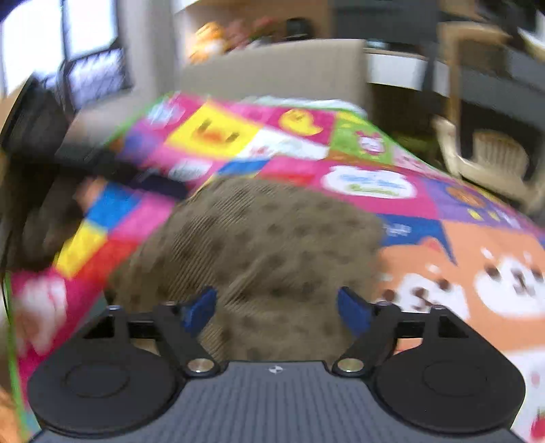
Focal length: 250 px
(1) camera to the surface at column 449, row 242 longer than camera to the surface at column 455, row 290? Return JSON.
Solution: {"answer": true}
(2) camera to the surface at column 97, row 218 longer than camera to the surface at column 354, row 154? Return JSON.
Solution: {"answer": false}
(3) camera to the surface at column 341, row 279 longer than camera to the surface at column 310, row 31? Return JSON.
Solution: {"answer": false}
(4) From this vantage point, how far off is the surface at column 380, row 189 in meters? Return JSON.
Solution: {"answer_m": 0.364}
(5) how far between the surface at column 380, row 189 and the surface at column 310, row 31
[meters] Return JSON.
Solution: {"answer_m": 1.639}
